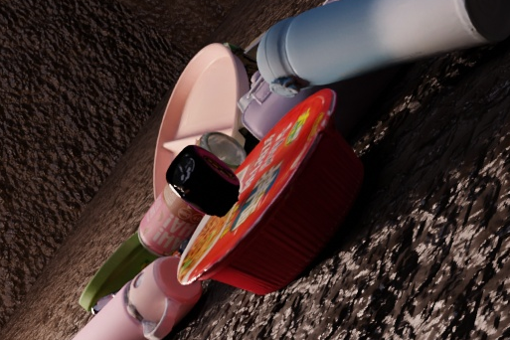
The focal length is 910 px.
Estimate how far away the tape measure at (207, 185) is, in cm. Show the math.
Edge pixels: (174, 158), (233, 204)
Actual size parallel to the image plane ≈ 5.9 cm
Size in pixels = √((233 − 174)² + (204 − 158)²) = 75 px
Distance from the camera = focal length × actual size ÷ size in pixels = 910 × 5.9 ÷ 75 = 71.6 cm
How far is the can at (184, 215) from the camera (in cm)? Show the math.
Edge pixels: (226, 134), (154, 254)
Actual size parallel to the image plane ≈ 14.6 cm
Size in pixels = √((226 − 154)² + (254 − 134)²) = 140 px
Distance from the camera = focal length × actual size ÷ size in pixels = 910 × 14.6 ÷ 140 = 94.9 cm
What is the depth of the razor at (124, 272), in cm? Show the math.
Edge pixels: (79, 304), (145, 246)
Actual size parallel to the image plane ≈ 9.2 cm
Size in pixels = √((145 − 79)² + (304 − 246)²) = 88 px
Distance from the camera = focal length × actual size ÷ size in pixels = 910 × 9.2 ÷ 88 = 95.1 cm
